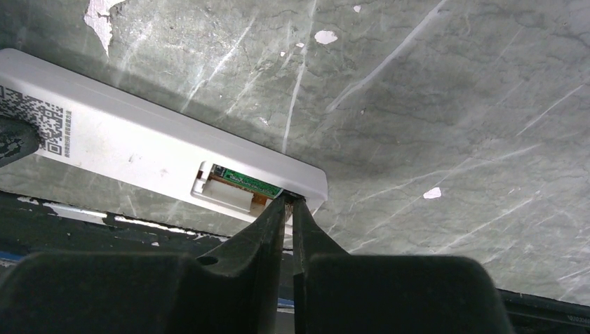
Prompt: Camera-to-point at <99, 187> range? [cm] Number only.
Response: 17.2

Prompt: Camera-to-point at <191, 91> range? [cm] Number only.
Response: 13.5

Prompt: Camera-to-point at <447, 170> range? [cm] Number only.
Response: 16.0

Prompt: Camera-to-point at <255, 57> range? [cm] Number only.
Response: 12.5

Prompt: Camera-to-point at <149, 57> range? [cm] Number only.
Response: 12.6

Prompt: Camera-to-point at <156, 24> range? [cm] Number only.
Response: 11.8

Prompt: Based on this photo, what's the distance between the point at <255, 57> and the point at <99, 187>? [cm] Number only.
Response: 11.9

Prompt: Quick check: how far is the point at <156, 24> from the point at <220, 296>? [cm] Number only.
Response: 11.2

